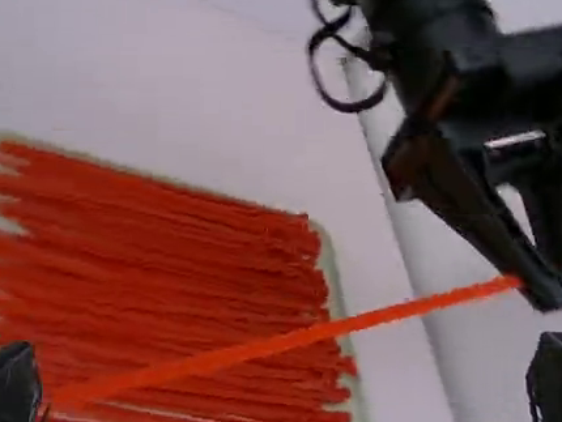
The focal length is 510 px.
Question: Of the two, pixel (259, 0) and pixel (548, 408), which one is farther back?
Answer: pixel (259, 0)

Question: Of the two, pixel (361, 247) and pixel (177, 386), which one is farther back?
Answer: pixel (361, 247)

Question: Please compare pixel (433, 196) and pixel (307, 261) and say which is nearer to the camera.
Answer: pixel (433, 196)

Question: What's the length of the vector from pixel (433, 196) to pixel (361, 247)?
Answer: 40.5 cm

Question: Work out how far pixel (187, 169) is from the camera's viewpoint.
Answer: 55.5 cm

